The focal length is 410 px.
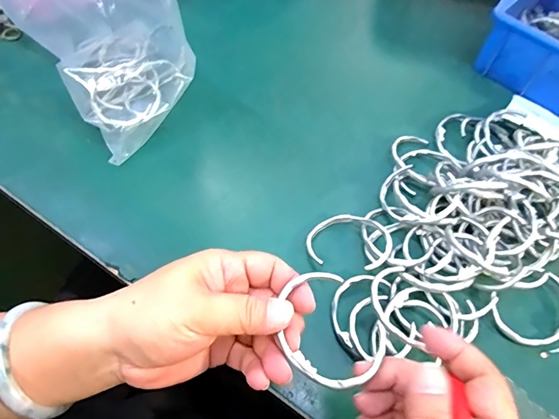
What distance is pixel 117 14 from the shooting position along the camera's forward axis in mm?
389

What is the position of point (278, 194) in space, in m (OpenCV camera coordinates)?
(-0.001, -0.014, 0.381)

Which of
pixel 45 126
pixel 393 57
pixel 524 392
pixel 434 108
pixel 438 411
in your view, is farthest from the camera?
pixel 393 57

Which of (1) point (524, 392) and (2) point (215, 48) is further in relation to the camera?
(2) point (215, 48)

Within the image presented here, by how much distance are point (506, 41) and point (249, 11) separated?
0.304 metres

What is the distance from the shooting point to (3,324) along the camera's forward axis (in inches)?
9.06

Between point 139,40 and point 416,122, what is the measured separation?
1.003 ft

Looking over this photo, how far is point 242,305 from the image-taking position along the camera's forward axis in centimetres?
23.0

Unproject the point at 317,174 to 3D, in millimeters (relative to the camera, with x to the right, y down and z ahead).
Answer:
(36, -33, 393)

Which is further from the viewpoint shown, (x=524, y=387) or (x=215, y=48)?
(x=215, y=48)

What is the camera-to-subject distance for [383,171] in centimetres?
39.6

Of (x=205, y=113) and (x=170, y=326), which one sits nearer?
(x=170, y=326)

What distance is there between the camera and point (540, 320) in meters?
0.322

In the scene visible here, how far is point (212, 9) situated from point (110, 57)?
0.170m

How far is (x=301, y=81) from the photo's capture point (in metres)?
0.470

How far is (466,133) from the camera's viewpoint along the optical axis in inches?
16.06

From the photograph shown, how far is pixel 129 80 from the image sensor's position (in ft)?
1.355

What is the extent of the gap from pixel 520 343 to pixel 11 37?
58.6 cm

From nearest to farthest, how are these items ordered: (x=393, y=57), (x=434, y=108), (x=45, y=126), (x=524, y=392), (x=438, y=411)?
1. (x=438, y=411)
2. (x=524, y=392)
3. (x=45, y=126)
4. (x=434, y=108)
5. (x=393, y=57)

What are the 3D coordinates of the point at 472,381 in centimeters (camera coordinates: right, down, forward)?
(9.6, 8.6, 20.5)

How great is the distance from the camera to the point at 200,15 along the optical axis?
504mm

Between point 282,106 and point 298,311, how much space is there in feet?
0.872

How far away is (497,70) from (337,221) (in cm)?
27.7
